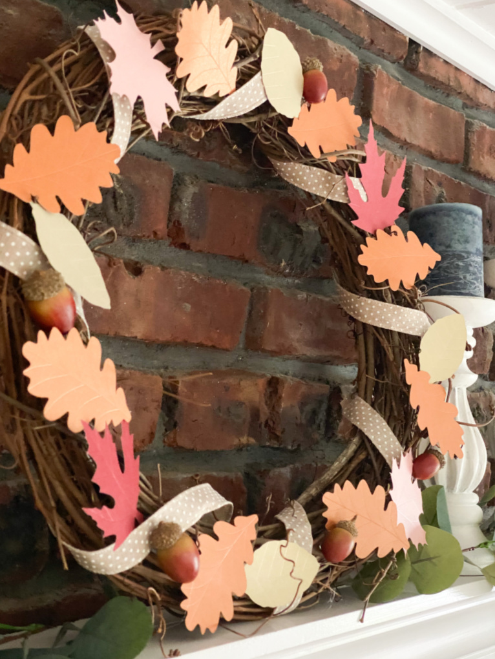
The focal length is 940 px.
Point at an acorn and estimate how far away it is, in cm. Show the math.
Position in the image: (50, 300)
Opposite edges: (34, 271), (66, 332)
Size in pixels = √((66 − 34)² + (332 − 271)²) = 69 px
Physical size ≈ 5.0 cm
Distance = focal length × physical size / size in pixels = 940 × 5.0 / 69 = 68.1 cm
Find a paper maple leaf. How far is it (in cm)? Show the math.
Position in the image: (114, 483)
Opposite edges: (107, 426), (121, 544)
Size in pixels = √((121 − 107)² + (544 − 426)²) = 119 px
Physical size ≈ 8.8 cm
Distance = focal length × physical size / size in pixels = 940 × 8.8 / 119 = 69.5 cm
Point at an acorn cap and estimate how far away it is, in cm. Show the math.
Position in the image: (42, 285)
Opposite edges: (22, 292), (63, 278)
Size in pixels = √((63 − 22)² + (292 − 278)²) = 43 px
Physical size ≈ 3.1 cm
Distance = focal length × physical size / size in pixels = 940 × 3.1 / 43 = 67.8 cm
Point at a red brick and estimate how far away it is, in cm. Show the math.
Position in the image: (169, 306)
Opposite edges: (88, 305), (244, 316)
Size in pixels = √((244 − 88)² + (316 − 305)²) = 156 px
Physical size ≈ 15.1 cm
Distance = focal length × physical size / size in pixels = 940 × 15.1 / 156 = 91.0 cm
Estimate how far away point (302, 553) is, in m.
0.784
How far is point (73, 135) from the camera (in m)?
0.695
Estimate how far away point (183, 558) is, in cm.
70.1
